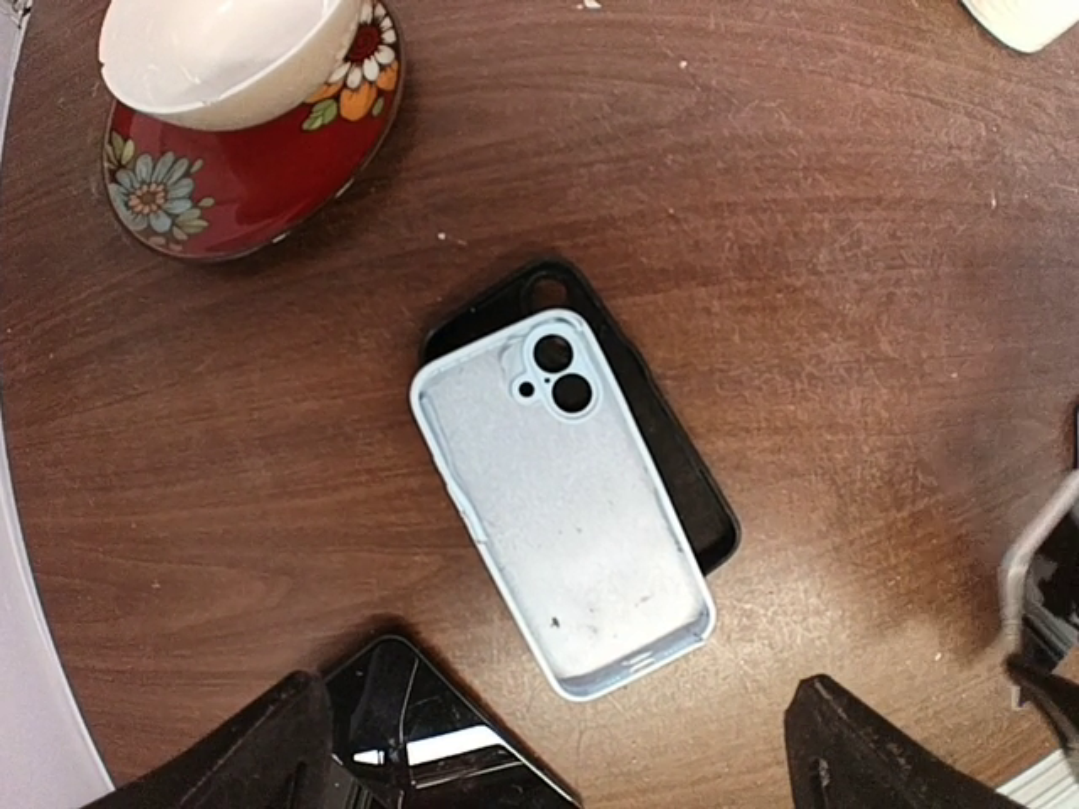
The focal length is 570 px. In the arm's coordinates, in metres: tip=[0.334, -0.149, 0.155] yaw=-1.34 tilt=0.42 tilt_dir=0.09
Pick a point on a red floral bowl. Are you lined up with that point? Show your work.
Red floral bowl: pixel (199, 194)
Spot straight below the gripper: (539, 551)
Offset right in the image ≈ -0.158 m
Offset up in the image ≈ 0.156 m
Image right, in the arm's axes = (cos(yaw), sin(yaw)) = (cos(-1.34), sin(-1.34)) = (0.229, -0.973)
Image up, in the arm's axes = (-sin(yaw), cos(yaw)) = (0.973, 0.229)
Move = offset right × image right + offset up × image up = -0.158 × (0.229, -0.973) + 0.156 × (0.973, 0.229) = (0.116, 0.189) m
Goal = tip + move = (0.334, -0.149) + (0.116, 0.189) = (0.450, 0.040) m
Length of the move = √(0.116² + 0.189²) = 0.222 m
Lined up (within 0.02 m)? 0.222 ≥ 0.02, so no
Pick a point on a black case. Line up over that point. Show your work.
Black case: pixel (548, 282)
Spot straight below the gripper: (539, 551)
Offset right in the image ≈ 0.003 m
Offset up in the image ≈ 0.110 m
Image right, in the arm's axes = (cos(yaw), sin(yaw)) = (cos(-1.34), sin(-1.34)) = (0.229, -0.973)
Image up, in the arm's axes = (-sin(yaw), cos(yaw)) = (0.973, 0.229)
Move = offset right × image right + offset up × image up = 0.003 × (0.229, -0.973) + 0.110 × (0.973, 0.229) = (0.108, 0.022) m
Goal = tip + move = (0.334, -0.149) + (0.108, 0.022) = (0.442, -0.127) m
Length of the move = √(0.108² + 0.022²) = 0.110 m
Lined up already (within 0.02 m)? 0.110 ≥ 0.02, so no
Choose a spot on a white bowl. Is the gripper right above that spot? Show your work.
White bowl: pixel (193, 63)
Spot straight below the gripper: (539, 551)
Offset right in the image ≈ -0.161 m
Offset up in the image ≈ 0.216 m
Image right, in the arm's axes = (cos(yaw), sin(yaw)) = (cos(-1.34), sin(-1.34)) = (0.229, -0.973)
Image up, in the arm's axes = (-sin(yaw), cos(yaw)) = (0.973, 0.229)
Move = offset right × image right + offset up × image up = -0.161 × (0.229, -0.973) + 0.216 × (0.973, 0.229) = (0.173, 0.206) m
Goal = tip + move = (0.334, -0.149) + (0.173, 0.206) = (0.507, 0.057) m
Length of the move = √(0.173² + 0.206²) = 0.269 m
Lined up (within 0.02 m)? 0.269 ≥ 0.02, so no
